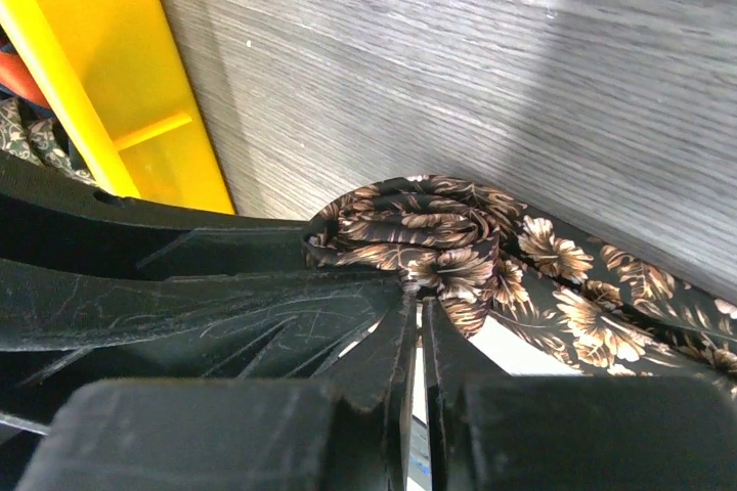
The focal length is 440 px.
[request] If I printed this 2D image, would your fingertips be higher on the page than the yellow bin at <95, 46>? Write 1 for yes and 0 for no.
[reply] 0
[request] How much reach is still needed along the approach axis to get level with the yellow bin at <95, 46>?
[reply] approximately 3.9 in
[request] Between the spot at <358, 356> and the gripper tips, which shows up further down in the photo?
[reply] the spot at <358, 356>
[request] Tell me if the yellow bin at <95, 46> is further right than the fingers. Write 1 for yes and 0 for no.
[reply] 0
